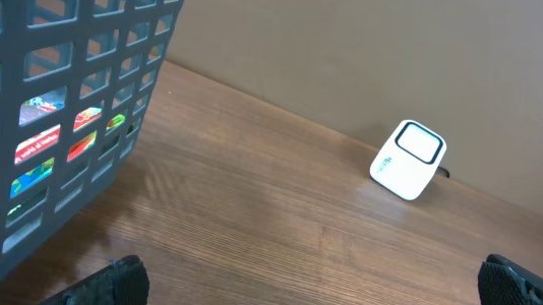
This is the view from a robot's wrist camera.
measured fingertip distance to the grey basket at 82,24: 0.149 meters
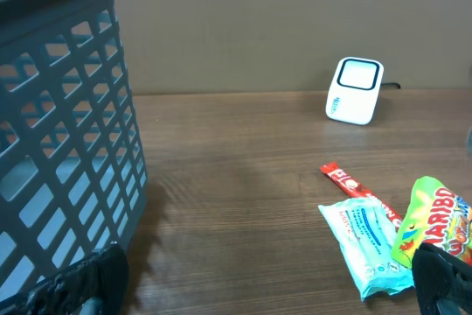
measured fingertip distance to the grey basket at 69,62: 0.200 meters
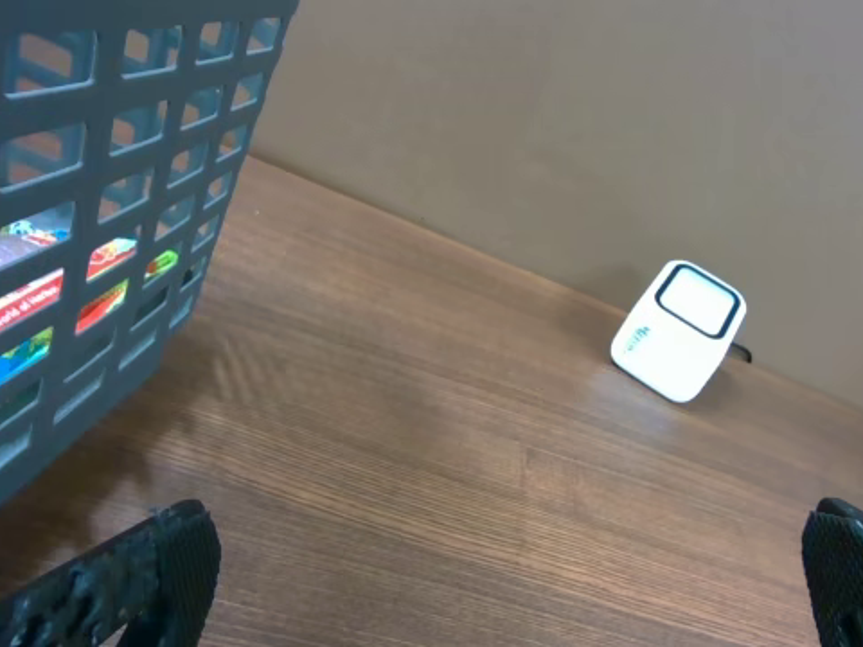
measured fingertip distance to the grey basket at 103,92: 0.149 meters
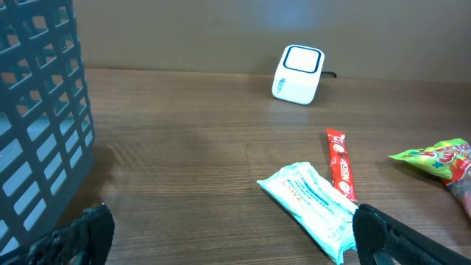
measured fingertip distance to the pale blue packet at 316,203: 0.206 meters
